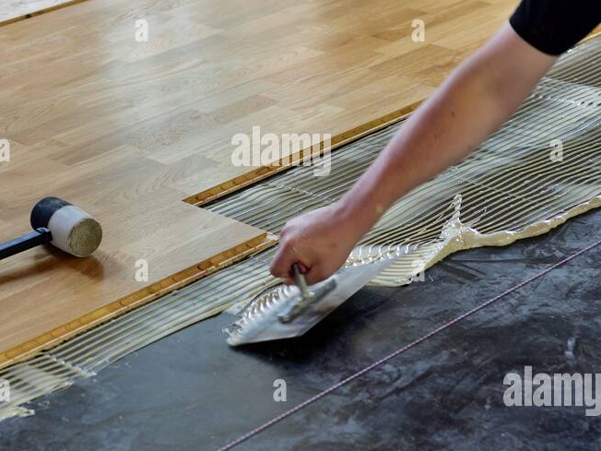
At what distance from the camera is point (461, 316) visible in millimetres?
2253

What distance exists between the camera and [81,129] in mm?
3087

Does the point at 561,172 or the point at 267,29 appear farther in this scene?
the point at 267,29

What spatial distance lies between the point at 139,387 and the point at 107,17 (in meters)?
1.98

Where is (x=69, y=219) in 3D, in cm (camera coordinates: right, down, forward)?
(-44, -1, 243)

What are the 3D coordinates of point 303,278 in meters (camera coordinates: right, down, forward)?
(0.01, 0.09, 2.10)

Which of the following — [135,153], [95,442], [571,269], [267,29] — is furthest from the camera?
[267,29]

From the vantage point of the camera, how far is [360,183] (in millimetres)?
2022

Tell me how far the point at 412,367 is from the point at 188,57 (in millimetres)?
1646

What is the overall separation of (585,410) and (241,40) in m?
1.92

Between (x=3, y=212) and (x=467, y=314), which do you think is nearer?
(x=467, y=314)

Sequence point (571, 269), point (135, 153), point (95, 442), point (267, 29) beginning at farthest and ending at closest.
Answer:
point (267, 29) → point (135, 153) → point (571, 269) → point (95, 442)

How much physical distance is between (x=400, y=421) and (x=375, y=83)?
1.49m

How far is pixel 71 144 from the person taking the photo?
3010mm

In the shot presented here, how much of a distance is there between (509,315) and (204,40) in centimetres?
167

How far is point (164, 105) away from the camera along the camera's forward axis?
3214 millimetres

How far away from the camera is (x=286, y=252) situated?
206cm

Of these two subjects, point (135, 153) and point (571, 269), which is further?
point (135, 153)

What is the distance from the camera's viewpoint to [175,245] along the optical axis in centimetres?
255

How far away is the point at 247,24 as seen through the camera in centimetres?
374

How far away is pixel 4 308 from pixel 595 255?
1104 millimetres

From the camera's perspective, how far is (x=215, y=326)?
7.46ft

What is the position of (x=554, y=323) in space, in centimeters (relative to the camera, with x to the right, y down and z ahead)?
(44, 17, 222)
